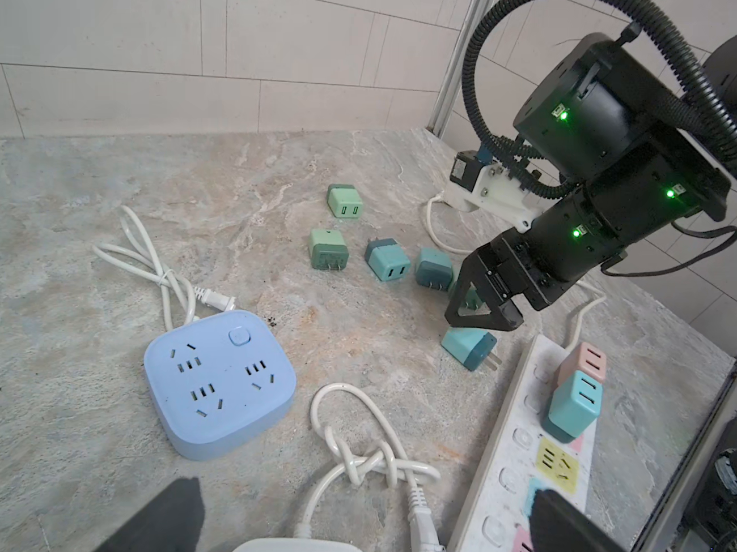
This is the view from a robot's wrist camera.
Operator: To find the blue square socket block at (220, 372) in the image after spotting the white power strip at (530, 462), should I look left or right?
Robot: left
Operator: Would someone who claims the white power strip lies left of the image centre be mistaken?
Robot: yes
Operator: From the camera's view, does the blue cube socket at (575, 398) add to the count of things on the gripper's left side?
Robot: no
Operator: Would a gripper moving from the teal plug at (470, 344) to the blue square socket block at (220, 372) need to go leftward in the frame?
Robot: yes
Operator: If you had to nudge the teal plug into the gripper's reach, which direction, right or left, in the camera frame would you nudge it?
Robot: left
